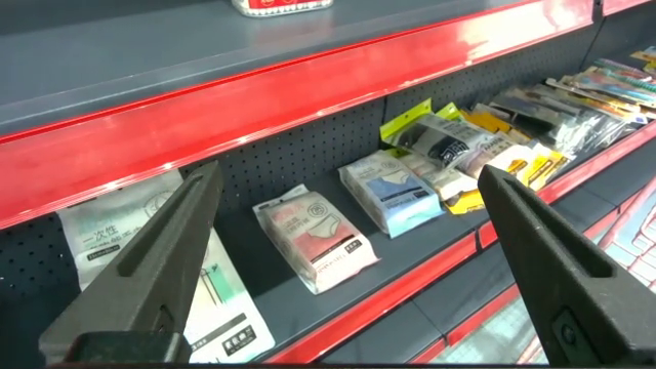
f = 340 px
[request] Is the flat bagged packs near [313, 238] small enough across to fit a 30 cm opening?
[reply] yes
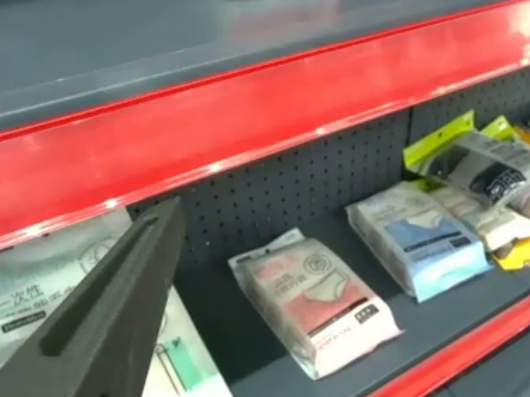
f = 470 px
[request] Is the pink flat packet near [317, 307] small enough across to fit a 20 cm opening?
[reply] yes
